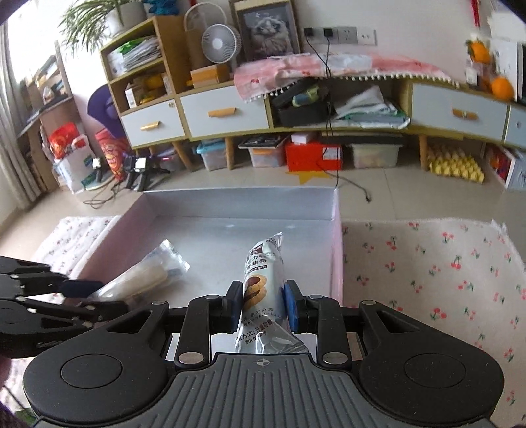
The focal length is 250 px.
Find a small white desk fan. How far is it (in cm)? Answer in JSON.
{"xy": [216, 43], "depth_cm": 80.8}
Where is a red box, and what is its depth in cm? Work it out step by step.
Location: (312, 154)
Opposite edges: (285, 157), (341, 156)
Apparent size = √((341 - 285)² + (157 - 156)²) = 56 px
Actual size ≈ 22.7 cm
Distance from the camera = focal length × actual size / apparent size = 250 × 22.7 / 56 = 101.3 cm
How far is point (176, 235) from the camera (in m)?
0.30
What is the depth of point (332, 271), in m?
0.22
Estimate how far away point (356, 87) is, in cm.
82.7
